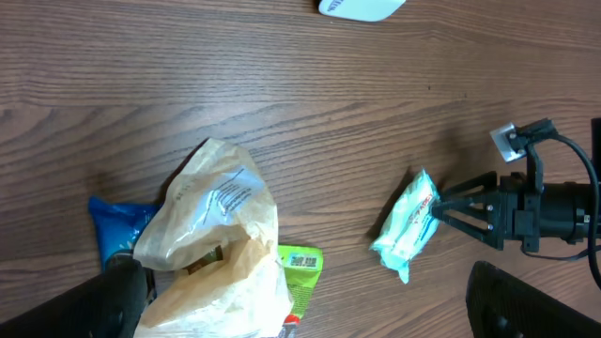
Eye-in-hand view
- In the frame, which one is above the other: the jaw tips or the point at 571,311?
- The jaw tips.
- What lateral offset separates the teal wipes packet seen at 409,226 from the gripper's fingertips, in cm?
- Right: 13.2 cm.
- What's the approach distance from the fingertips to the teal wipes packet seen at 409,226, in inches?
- ~9.1 in.
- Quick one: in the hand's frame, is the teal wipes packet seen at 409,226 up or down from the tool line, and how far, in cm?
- Down: 15.3 cm.
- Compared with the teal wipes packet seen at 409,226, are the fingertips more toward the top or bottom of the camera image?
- Bottom.
